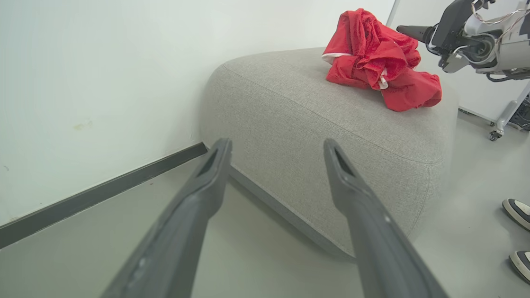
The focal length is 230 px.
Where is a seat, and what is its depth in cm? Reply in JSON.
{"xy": [302, 113], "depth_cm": 43.9}
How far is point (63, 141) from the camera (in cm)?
42.3
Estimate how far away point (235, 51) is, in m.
0.65
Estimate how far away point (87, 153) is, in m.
0.47
